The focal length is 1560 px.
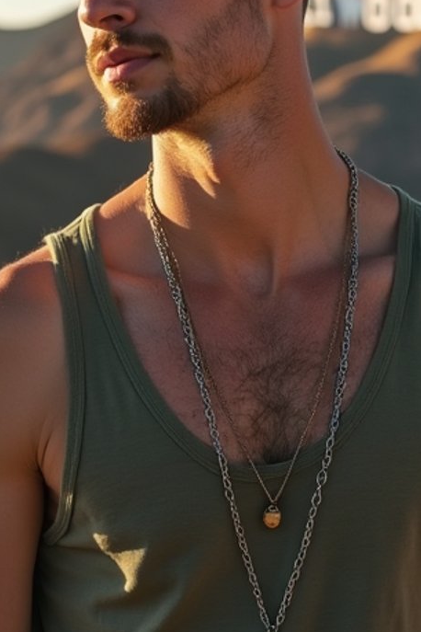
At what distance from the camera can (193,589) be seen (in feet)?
7.61

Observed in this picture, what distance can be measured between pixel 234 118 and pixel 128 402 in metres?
0.55

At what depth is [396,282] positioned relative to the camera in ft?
8.18

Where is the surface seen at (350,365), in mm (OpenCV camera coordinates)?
(220, 78, 2458)

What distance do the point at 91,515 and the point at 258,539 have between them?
0.25 meters

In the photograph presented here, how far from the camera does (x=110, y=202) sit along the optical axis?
270 cm

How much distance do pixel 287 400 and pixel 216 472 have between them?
18 centimetres

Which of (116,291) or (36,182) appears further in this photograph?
(36,182)

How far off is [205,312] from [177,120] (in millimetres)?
315

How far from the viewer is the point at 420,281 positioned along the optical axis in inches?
98.3

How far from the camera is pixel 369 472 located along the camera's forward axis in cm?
235

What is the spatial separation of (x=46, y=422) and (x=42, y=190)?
7726 centimetres

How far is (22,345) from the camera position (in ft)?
7.84

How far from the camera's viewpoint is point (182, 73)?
2501 mm

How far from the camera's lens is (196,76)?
252 cm

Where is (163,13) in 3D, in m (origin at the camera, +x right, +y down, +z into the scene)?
(-0.08, -0.48, 2.48)

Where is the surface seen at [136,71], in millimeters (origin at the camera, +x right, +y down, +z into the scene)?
(-118, -391, 2486)

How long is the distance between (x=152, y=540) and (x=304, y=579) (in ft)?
0.77

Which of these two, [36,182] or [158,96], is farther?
[36,182]

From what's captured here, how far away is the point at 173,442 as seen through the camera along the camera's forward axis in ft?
7.69

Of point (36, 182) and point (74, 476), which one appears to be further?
point (36, 182)
